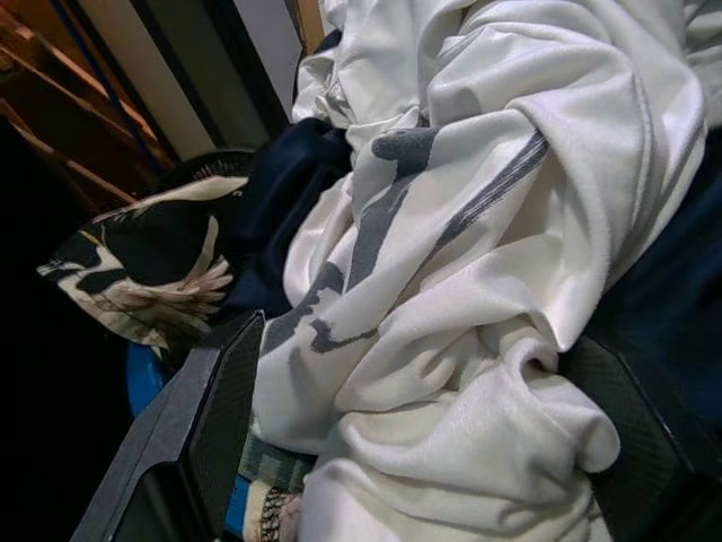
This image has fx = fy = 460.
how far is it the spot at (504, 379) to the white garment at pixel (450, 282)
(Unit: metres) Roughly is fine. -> The direct distance between the spot at (504, 379) and the white garment at pixel (450, 282) works out to 0.02m.
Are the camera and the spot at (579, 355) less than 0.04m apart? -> no
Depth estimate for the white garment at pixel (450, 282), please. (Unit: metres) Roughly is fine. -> The white garment at pixel (450, 282) has a depth from the camera of 0.09m.
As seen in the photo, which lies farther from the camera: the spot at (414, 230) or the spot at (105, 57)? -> Looking at the spot at (414, 230) and the spot at (105, 57), the one further back is the spot at (105, 57).
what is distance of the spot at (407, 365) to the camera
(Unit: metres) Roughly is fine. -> The range from the camera to the spot at (407, 365) is 0.10m.
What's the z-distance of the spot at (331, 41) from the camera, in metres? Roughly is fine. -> From the viewpoint of this photo, the spot at (331, 41) is 0.30m away.
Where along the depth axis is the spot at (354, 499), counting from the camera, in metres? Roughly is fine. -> Judging by eye, the spot at (354, 499) is 0.10m from the camera.
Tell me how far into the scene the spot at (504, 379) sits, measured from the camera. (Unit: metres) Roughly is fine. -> The spot at (504, 379) has a depth from the camera of 0.08m.
